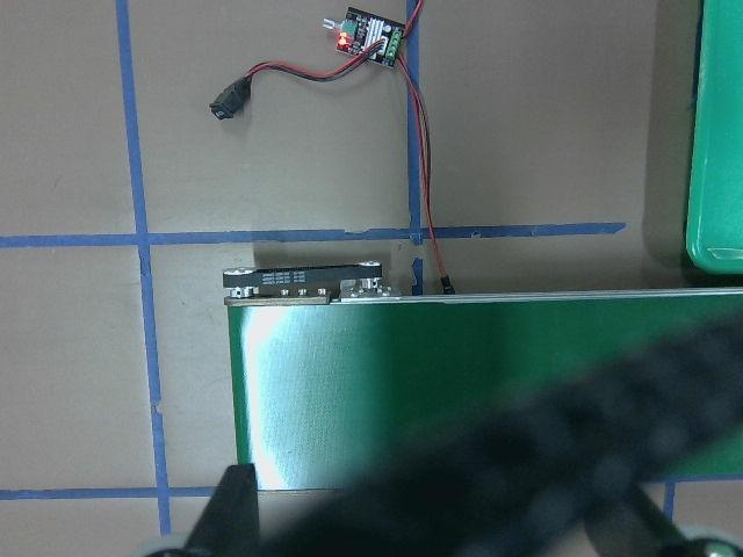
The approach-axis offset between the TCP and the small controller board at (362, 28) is 31.1 cm.
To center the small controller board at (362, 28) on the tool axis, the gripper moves 2.5 cm to the left and 23.2 cm up.
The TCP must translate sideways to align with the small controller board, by 2.5 cm to the left.
